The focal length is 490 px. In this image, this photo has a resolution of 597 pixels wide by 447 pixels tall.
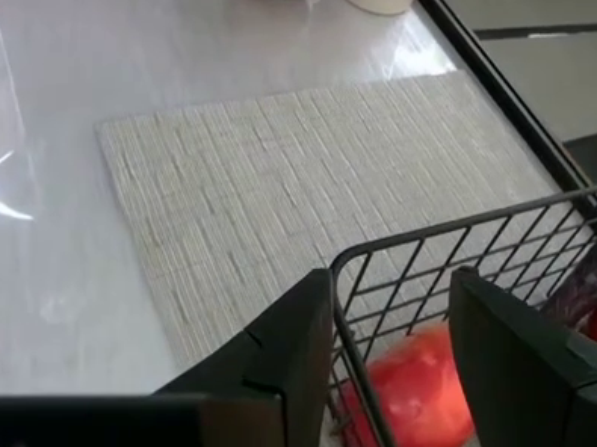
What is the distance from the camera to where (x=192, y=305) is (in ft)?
1.005

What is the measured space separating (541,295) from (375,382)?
0.187 metres

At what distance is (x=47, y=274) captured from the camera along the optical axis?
300mm

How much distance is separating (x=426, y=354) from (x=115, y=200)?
0.715ft

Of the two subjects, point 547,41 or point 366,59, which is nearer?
point 366,59

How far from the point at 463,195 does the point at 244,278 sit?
199 mm

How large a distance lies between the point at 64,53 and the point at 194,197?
0.161m

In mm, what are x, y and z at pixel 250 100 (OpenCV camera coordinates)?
(-38, -101, 408)

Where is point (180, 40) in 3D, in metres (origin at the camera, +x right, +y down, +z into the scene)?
(-0.099, -0.156, 0.428)

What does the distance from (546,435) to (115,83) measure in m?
0.389

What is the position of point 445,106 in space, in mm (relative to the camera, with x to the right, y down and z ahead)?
(142, -113, 460)

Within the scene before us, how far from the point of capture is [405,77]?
0.470m

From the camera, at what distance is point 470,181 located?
41.3 centimetres

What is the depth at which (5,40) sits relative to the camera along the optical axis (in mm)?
387

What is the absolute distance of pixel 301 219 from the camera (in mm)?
356

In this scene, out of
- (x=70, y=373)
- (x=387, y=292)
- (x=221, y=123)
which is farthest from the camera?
(x=221, y=123)

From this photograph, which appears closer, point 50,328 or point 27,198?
point 50,328

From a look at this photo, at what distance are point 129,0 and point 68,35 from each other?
0.068 metres

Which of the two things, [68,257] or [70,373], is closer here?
[70,373]

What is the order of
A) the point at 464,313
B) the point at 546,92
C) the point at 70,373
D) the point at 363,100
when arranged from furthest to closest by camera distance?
the point at 546,92 → the point at 363,100 → the point at 70,373 → the point at 464,313

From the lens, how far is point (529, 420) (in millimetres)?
69

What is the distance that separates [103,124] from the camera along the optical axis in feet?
1.196

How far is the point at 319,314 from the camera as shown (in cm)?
8.4
